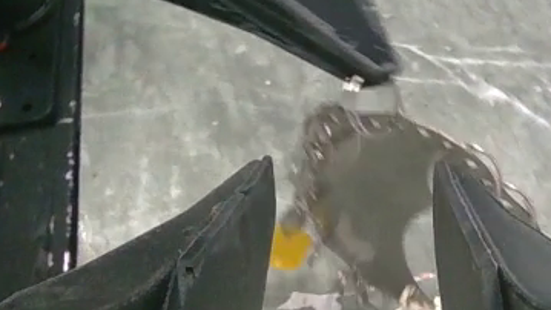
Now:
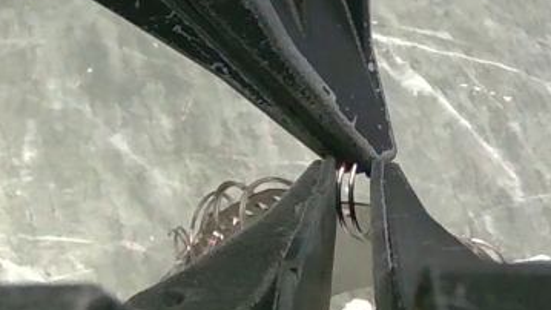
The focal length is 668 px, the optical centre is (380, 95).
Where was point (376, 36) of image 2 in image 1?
[449, 58]
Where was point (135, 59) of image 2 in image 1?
[249, 109]
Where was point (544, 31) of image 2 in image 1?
out of view
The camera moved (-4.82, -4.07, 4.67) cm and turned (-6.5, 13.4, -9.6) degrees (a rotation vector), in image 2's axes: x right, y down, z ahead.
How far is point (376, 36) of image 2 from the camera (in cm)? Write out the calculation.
Same point in image 1: (449, 58)
Lens distortion: small
Corrected for the turn = (449, 58) rotated by (6.5, -13.4, 9.6) degrees = (304, -20)
Parallax in x = 304 - 376 = -72 px
Pixels from centre = 304 - 380 = -76 px
Depth = (focal length * move right - pixels from centre * move ahead) / parallax = (668 * (-4.82) - (-76) * 4.67) / (-72) = (-3219.76 - (-354.92)) / (-72) = -2864.84 / (-72) = 39.8 cm
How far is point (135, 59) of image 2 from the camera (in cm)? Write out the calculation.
Same point in image 1: (249, 109)
Lens distortion: small
Corrected for the turn = (249, 109) rotated by (6.5, -13.4, 9.6) degrees = (81, -7)
Parallax in y = -7 - 59 = -66 px
Pixels from centre = -7 - 95 = -102 px
Depth = (focal length * move down - pixels from centre * move ahead) / parallax = (668 * (-4.07) - (-102) * 4.67) / (-66) = (-2718.76 - (-476.34)) / (-66) = -2242.42 / (-66) = 34.0 cm
